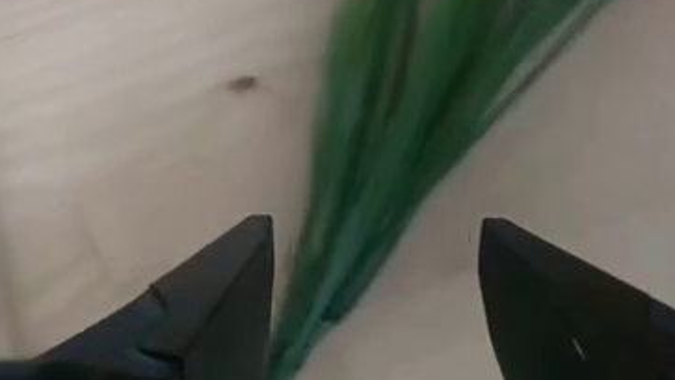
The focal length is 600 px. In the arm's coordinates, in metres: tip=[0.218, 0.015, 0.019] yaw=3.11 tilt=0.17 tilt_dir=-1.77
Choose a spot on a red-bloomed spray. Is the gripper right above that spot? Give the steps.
Red-bloomed spray: pixel (471, 19)
Spot straight below the gripper: (370, 202)
Error right in the image ≈ 0.020 m
Error up in the image ≈ 0.039 m
Image right, in the arm's axes = (cos(yaw), sin(yaw)) = (cos(3.11), sin(3.11)) = (-1.000, 0.032)
Image up, in the arm's axes = (-sin(yaw), cos(yaw)) = (-0.032, -1.000)
Move = error right · image right + error up · image up = 0.020 · (-1.000, 0.032) + 0.039 · (-0.032, -1.000) = (-0.021, -0.038) m
Goal = tip + move = (0.218, 0.015) + (-0.021, -0.038) = (0.197, -0.023) m
Distance to move = √((-0.021)² + (-0.038)²) = 0.043 m
Lined up (within 0.02 m)? 0.043 ≥ 0.02, so no
